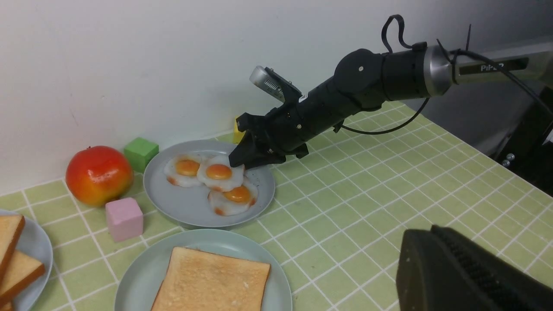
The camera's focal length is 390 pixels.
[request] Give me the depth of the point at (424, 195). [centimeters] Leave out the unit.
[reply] 66.3
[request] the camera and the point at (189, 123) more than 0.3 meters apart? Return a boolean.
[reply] true
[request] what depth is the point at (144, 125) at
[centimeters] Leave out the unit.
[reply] 58.1
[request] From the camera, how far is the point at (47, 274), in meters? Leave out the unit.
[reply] 0.409
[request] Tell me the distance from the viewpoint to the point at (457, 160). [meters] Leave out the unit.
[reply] 0.769
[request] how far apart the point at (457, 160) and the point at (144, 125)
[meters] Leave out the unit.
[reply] 0.585
